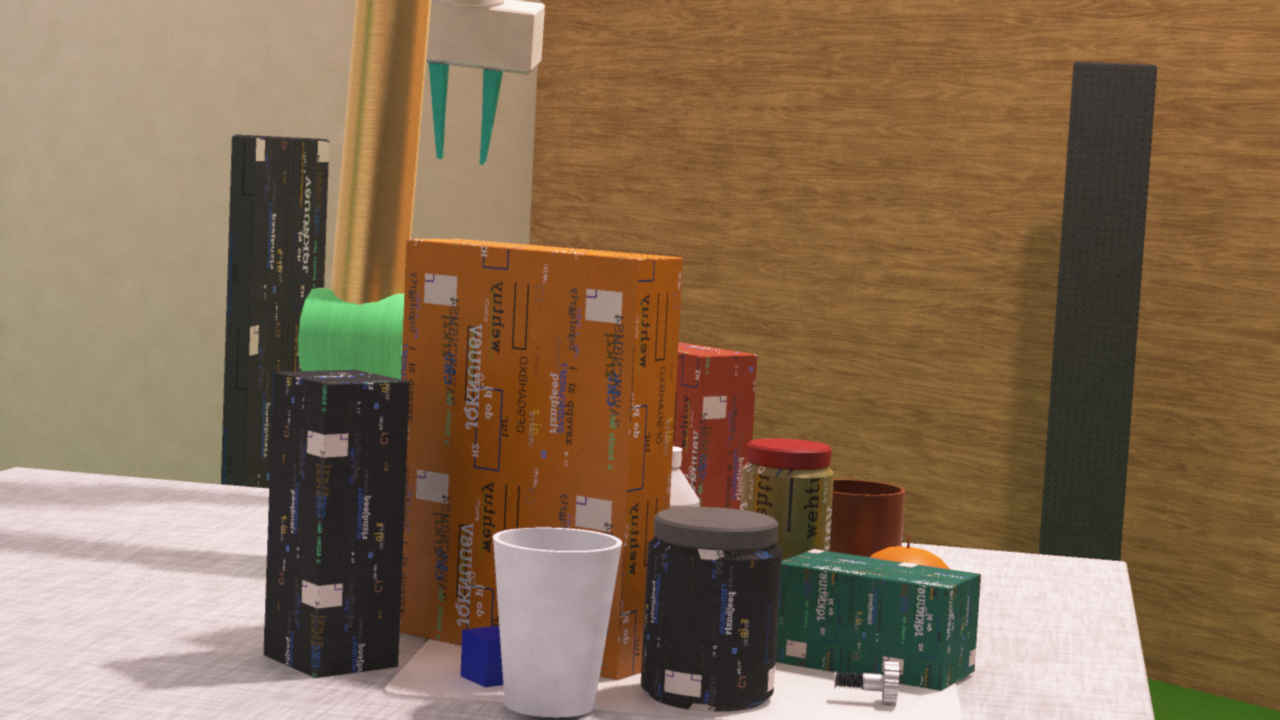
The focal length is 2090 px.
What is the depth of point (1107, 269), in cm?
389.0
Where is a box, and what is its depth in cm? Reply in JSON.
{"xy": [533, 419], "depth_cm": 145.4}
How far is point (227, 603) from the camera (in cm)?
161.1
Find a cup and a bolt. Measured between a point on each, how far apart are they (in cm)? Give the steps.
Cup: at (553, 616), depth ≈ 131.2 cm
Bolt: at (874, 682), depth ≈ 139.4 cm
Offset across the image ≈ 21.7 cm
Depth offset = 139.4 - 131.2 = 8.2 cm
Straight-line distance = sqrt(offset across the image^2 + depth offset^2) = sqrt(21.7^2 + 8.2^2) = 23.2 cm
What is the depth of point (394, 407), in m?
1.42
